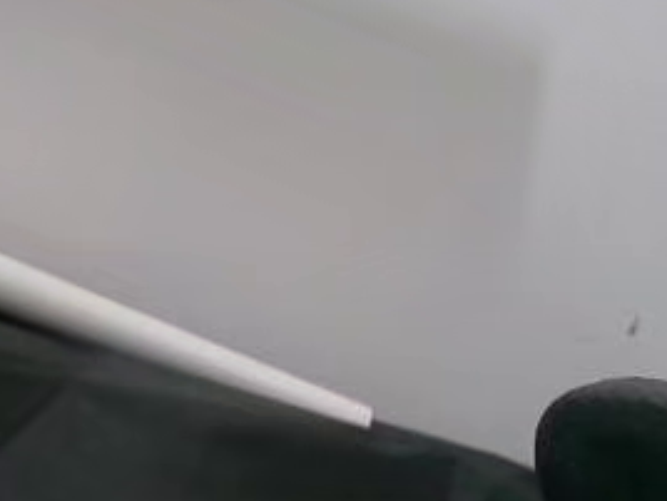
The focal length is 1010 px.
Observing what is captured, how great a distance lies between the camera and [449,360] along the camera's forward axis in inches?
24.04

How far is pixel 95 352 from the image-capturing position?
531mm

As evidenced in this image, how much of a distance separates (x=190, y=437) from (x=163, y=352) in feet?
0.200

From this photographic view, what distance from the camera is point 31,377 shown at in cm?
50.4

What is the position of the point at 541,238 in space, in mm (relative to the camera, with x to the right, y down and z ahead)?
(118, -6, 609)

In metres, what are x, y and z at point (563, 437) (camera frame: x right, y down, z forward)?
(0.022, 0.018, 0.099)

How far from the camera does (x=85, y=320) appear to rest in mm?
525

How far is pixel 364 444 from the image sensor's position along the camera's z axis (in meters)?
0.578

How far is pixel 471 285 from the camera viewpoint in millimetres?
611

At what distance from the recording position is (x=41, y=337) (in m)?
0.523

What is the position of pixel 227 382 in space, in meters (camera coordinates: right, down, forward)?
(-0.058, 0.072, 0.542)

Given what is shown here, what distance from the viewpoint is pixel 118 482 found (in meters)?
0.403

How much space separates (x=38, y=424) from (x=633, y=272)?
0.350 m

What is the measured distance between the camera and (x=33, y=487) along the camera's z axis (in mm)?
368

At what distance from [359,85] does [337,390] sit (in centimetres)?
18.1

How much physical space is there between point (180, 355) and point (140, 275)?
10.3cm

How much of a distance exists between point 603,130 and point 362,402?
0.679ft

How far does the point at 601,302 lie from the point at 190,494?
11.59 inches
